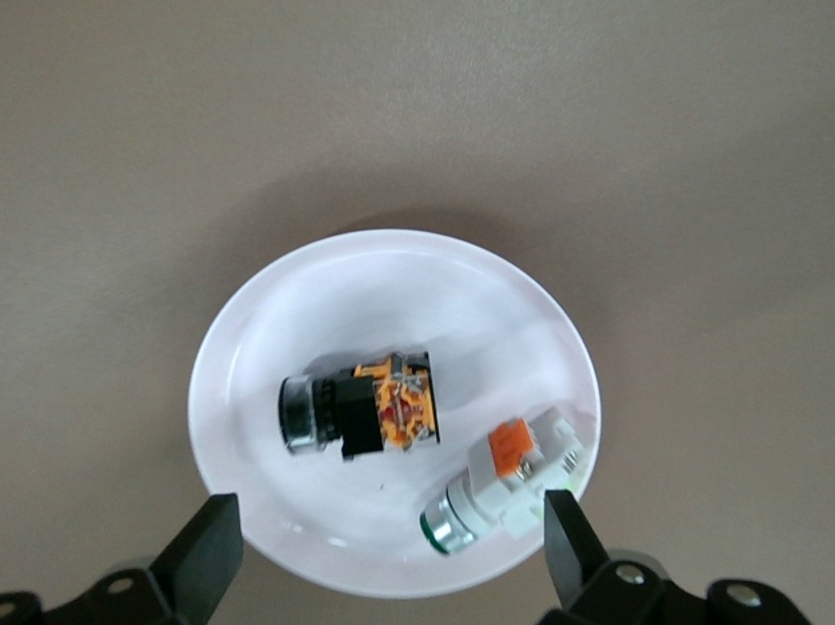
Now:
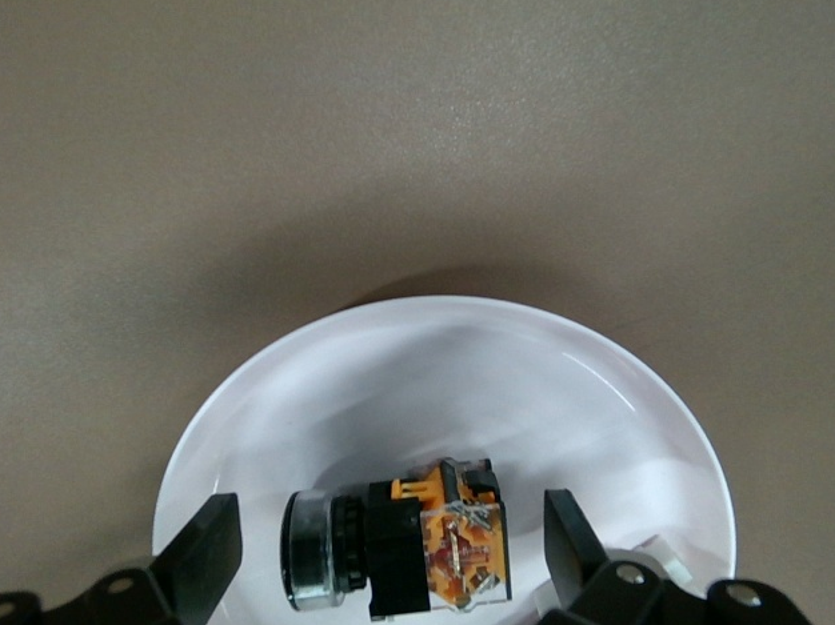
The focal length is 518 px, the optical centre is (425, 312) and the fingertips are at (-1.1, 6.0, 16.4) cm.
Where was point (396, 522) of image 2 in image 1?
[357, 390]
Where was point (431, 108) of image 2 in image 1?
[372, 95]
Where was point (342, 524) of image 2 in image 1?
[320, 395]
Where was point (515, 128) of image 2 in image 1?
[433, 108]
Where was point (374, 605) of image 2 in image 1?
[345, 448]
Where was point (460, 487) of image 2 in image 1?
[404, 367]
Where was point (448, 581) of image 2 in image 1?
[396, 431]
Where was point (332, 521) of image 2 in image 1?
[313, 395]
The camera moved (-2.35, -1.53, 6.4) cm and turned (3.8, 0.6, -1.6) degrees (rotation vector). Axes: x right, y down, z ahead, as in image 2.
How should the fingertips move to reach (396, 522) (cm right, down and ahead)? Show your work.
Match in image 1: (357, 390)
Lens distortion: small
Corrected for the turn = (357, 390) rotated by (-3.8, -0.6, 1.6) degrees = (348, 424)
Parallax in y = 424 − 522 = -98 px
Pixels from centre = 424 − 312 = 112 px
Depth = (focal length × move down − pixels from centre × move ahead) ÷ parallax = (518 × (-1.53) − 112 × 6.4) ÷ (-98) = (-792.54 − 716.8) ÷ (-98) = -1509.34 ÷ (-98) = 15.4 cm
Right of the camera = (x − centre x) × depth ÷ focal length = (396 − 425) × 15.4 ÷ 518 = -0.9 cm
Down from the camera = (y − centre y) × depth ÷ focal length = (522 − 312) × 15.4 ÷ 518 = 6.2 cm
Offset = (right, down, depth) − fingertips = (-0.9, 6.2, 15.4) − (-1.1, 6.0, 16.4) = (0.2, 0.2, -1.0) cm
Would closing now pinch that exact spot? yes
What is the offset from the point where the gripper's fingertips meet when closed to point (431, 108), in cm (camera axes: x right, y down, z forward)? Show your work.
Match in image 1: (372, 95)
Lens distortion: small
Corrected for the turn = (372, 95) rotated by (-3.8, -0.6, 1.6) degrees = (373, 133)
Parallax in x = 373 − 431 = -58 px
Pixels from centre = 373 − 425 = -52 px
Depth = (focal length × move right − pixels from centre × move ahead) ÷ parallax = (518 × (-2.35) − (-52) × 6.4) ÷ (-58) = (-1217.3 − (-332.8)) ÷ (-58) = -884.5 ÷ (-58) = 15.2 cm
Right of the camera = (x − centre x) × depth ÷ focal length = (431 − 425) × 15.2 ÷ 518 = 0.2 cm
Down from the camera = (y − centre y) × depth ÷ focal length = (108 − 312) × 15.2 ÷ 518 = -6.0 cm
Offset = (right, down, depth) − fingertips = (0.2, -6.0, 15.2) − (-1.1, 6.0, 16.4) = (1.3, -12.0, -1.2) cm
Would closing now pinch that exact spot? no
